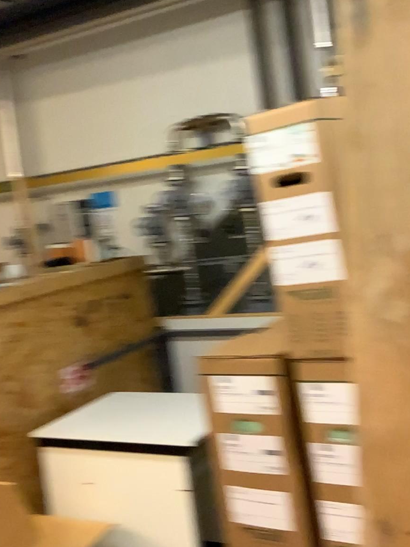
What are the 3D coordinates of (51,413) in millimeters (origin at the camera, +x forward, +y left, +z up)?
(3448, 693, -630)

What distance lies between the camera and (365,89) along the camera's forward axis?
1.11 m

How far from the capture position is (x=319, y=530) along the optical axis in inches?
77.0

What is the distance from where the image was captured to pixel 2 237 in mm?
3379

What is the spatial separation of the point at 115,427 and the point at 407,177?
2.31m

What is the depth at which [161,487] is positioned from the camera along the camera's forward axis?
9.50 feet

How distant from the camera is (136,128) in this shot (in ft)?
15.8

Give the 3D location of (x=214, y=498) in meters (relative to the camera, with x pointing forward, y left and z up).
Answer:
(2.58, -0.03, -0.74)

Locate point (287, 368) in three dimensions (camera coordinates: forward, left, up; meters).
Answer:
(1.94, -0.21, -0.24)

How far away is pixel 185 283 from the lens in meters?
4.06

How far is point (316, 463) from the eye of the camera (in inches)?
76.0

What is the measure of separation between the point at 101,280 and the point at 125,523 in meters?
1.22

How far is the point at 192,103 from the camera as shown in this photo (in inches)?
185

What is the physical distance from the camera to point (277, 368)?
1954 millimetres

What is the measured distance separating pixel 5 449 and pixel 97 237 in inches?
60.5
